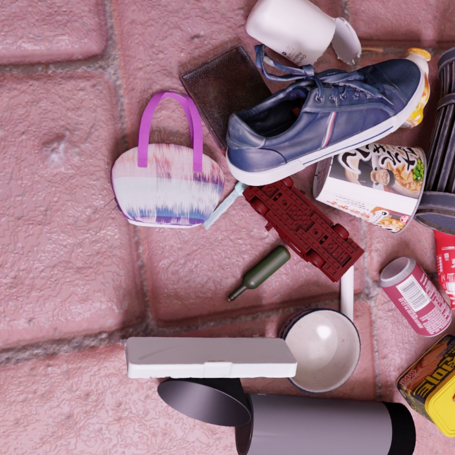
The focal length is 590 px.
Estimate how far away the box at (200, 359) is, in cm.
73.1
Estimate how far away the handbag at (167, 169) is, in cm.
74.3
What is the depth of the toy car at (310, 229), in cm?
80.0
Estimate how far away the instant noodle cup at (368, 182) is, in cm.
80.8
